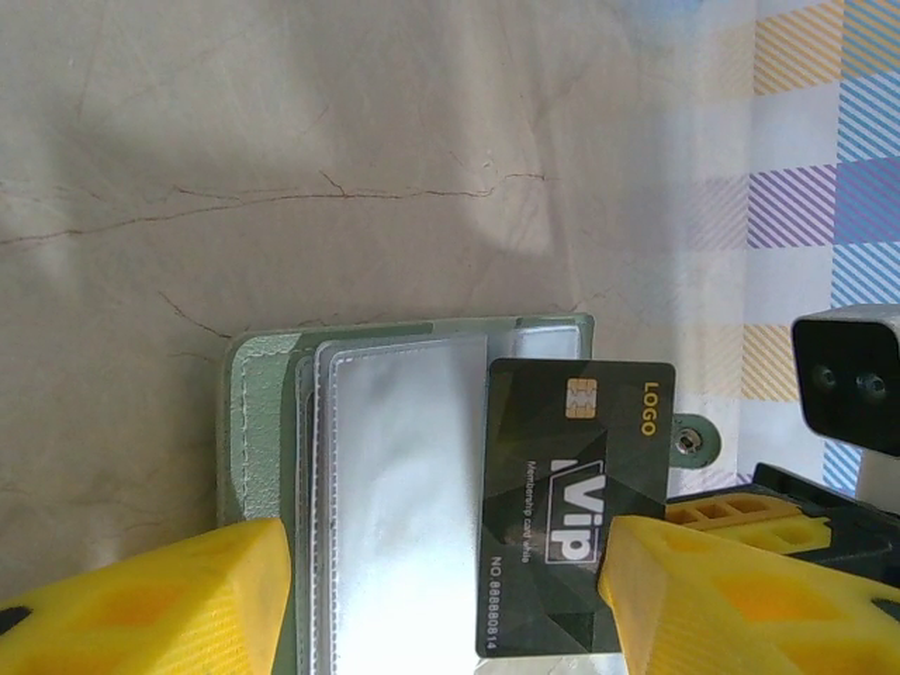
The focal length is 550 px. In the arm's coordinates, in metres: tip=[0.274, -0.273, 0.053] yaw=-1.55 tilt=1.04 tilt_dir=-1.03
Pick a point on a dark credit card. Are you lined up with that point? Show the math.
Dark credit card: pixel (577, 492)
Spot straight below the gripper: (342, 522)
Offset right in the image ~ 0.067 m
Offset up in the image ~ -0.007 m, after correcting for the viewing angle (in raw pixels, the point is above the landing spot)
Image right, in the arm's axes = (cos(yaw), sin(yaw)) = (cos(-1.55), sin(-1.55)) = (0.021, -1.000)
Image up, in the arm's axes = (-sin(yaw), cos(yaw)) = (1.000, 0.021)
Move = offset right * image right + offset up * image up = 0.067 * (0.021, -1.000) + (-0.007) * (1.000, 0.021) = (-0.006, -0.067) m
Goal = tip + move = (0.274, -0.273) + (-0.006, -0.067) = (0.268, -0.340) m
Distance to move = sqrt((-0.006)**2 + (-0.067)**2) = 0.067 m
Lined up (within 0.02 m)? 0.067 >= 0.02, so no
